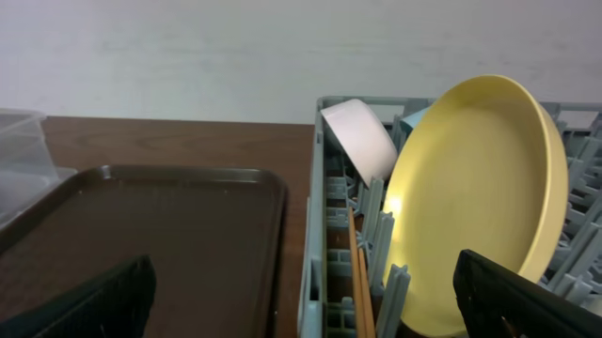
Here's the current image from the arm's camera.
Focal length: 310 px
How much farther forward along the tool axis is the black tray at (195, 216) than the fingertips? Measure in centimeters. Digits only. 23.5
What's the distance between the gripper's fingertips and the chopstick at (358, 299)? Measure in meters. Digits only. 0.183
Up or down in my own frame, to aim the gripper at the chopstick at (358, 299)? down
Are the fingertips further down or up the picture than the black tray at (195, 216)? Down.
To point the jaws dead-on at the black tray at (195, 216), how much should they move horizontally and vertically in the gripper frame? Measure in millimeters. left 125; down 133
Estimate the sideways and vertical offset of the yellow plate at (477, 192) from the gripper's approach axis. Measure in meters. right 0.131; down 0.038
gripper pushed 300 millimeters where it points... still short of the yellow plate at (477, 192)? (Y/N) N.
